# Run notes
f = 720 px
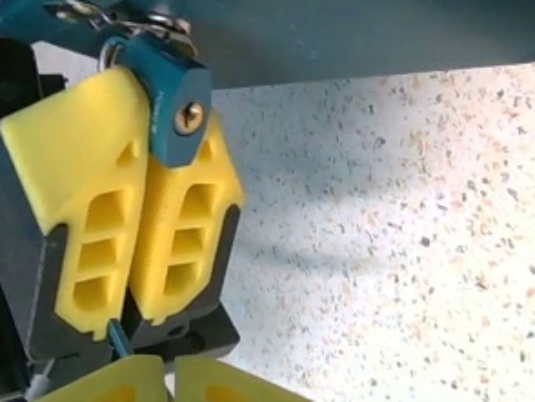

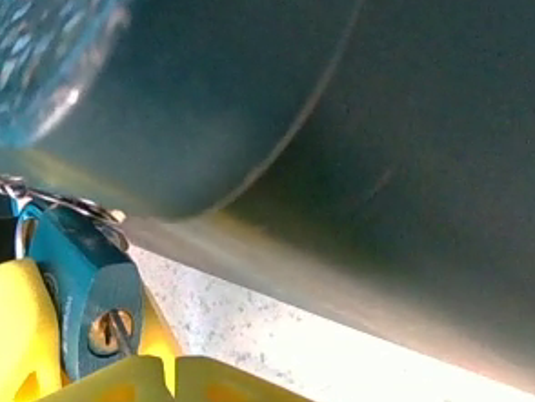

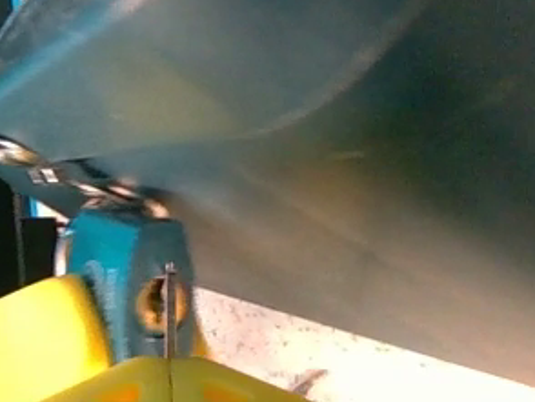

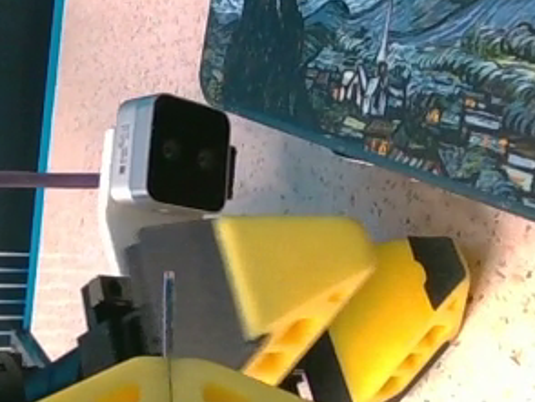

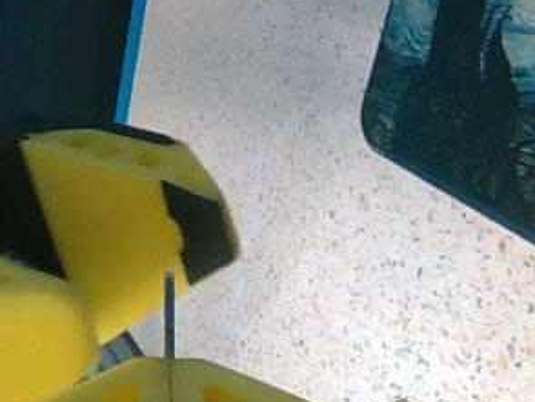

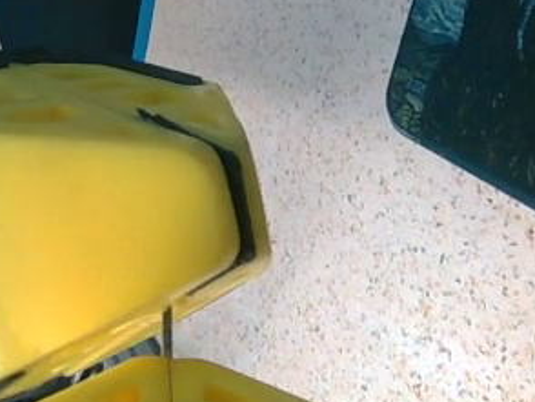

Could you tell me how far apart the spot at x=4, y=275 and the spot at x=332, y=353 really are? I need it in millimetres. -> 315 millimetres
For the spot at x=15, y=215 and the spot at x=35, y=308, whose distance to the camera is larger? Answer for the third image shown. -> the spot at x=15, y=215
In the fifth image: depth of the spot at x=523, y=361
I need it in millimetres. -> 280 millimetres
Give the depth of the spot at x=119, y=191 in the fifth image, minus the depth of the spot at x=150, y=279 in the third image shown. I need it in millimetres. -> 53 millimetres
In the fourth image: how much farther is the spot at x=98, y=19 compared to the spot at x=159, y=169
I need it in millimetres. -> 343 millimetres
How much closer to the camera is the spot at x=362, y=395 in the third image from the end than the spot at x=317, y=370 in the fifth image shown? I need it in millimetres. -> 149 millimetres
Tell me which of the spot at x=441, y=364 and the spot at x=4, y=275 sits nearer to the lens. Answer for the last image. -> the spot at x=4, y=275
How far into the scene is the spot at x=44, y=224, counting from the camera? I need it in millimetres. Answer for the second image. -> 126 millimetres
